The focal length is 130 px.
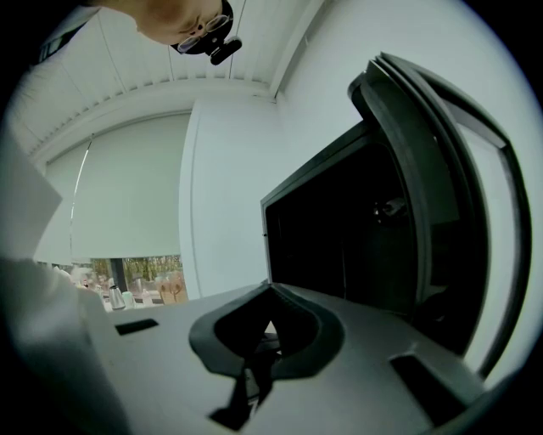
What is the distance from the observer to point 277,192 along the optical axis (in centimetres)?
30.8

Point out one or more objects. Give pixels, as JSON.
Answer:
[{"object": "swung-out door", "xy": [440, 195]}]

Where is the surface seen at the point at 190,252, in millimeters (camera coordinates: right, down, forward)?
(-604, 258, 831)

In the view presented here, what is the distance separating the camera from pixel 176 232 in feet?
3.132

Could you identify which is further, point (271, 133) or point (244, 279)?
point (271, 133)

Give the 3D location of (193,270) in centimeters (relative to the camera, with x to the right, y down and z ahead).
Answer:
(-58.3, 38.7, 81.2)

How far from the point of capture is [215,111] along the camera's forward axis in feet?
3.574

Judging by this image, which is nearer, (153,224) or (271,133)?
(153,224)

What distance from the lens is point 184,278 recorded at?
2.566ft

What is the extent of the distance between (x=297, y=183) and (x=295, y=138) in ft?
3.769

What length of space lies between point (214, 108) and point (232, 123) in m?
0.333

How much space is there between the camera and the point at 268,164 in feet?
3.768

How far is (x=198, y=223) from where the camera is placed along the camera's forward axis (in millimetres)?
883

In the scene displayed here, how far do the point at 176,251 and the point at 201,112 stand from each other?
4.653ft

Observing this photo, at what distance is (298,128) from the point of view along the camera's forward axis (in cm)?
107.6

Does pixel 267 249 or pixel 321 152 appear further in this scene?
pixel 267 249

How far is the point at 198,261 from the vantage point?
0.838 meters

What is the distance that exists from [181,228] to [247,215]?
0.513 meters
